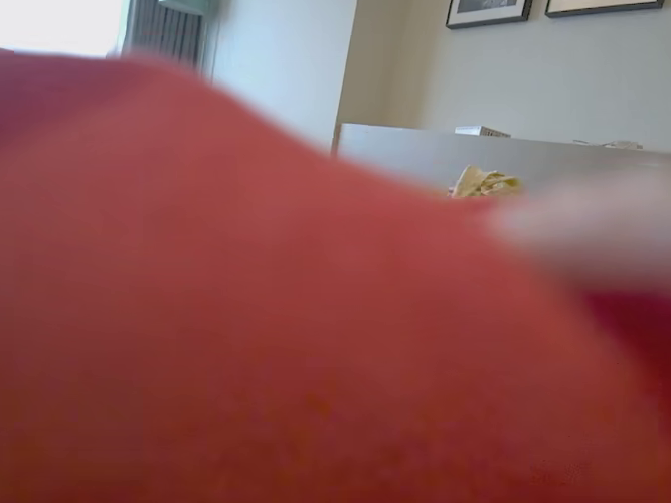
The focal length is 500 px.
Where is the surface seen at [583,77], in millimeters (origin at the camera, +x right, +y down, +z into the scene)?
(760, -534, 1456)

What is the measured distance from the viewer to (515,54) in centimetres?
167.8

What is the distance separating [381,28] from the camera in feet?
7.02

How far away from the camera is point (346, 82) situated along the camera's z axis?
2.13 meters

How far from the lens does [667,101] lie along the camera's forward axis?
1.25 meters

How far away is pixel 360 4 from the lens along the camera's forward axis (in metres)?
2.08

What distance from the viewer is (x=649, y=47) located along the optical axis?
1.30 metres

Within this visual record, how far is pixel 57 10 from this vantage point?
3181 mm

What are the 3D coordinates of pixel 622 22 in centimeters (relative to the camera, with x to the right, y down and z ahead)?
(83.3, -67.0, 136.7)

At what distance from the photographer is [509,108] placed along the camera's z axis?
1.69 meters

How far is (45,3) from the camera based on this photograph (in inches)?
123.84
